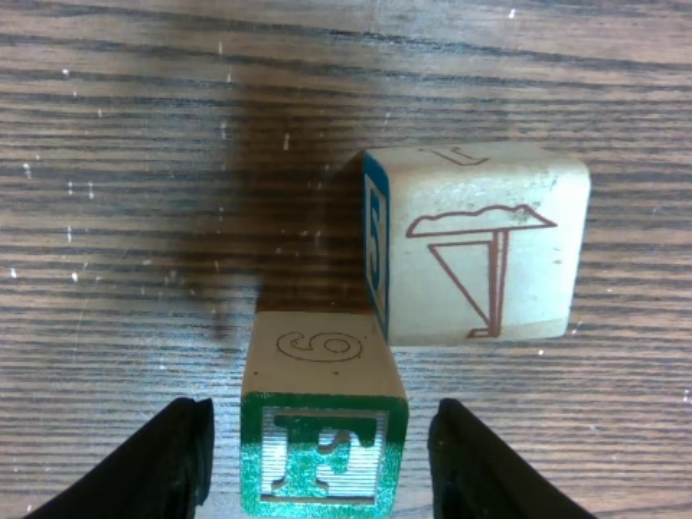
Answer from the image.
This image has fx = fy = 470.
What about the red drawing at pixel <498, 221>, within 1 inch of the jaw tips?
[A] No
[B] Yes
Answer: A
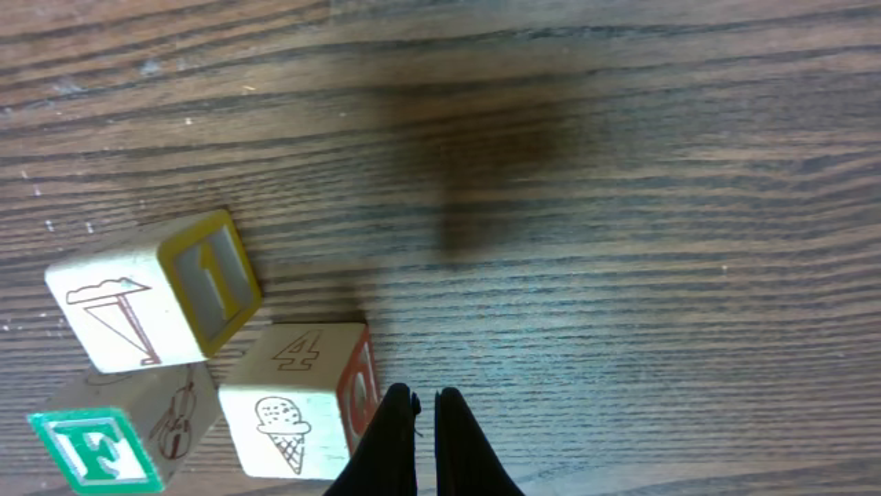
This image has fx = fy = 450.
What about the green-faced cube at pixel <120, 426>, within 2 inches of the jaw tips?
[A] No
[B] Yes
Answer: A
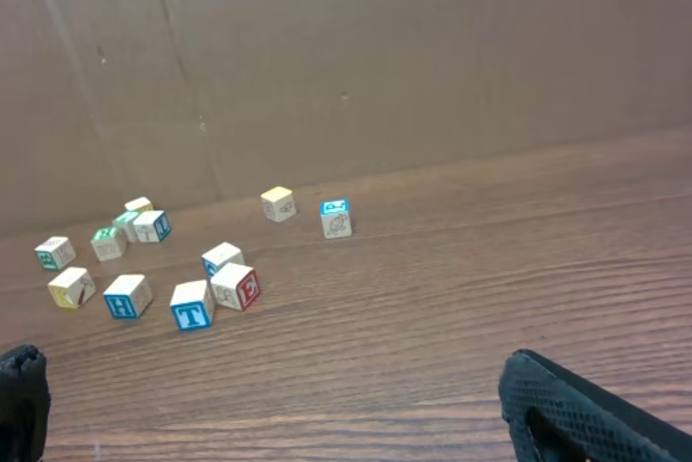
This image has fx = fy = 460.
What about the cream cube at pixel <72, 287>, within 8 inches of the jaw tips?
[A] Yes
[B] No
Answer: B
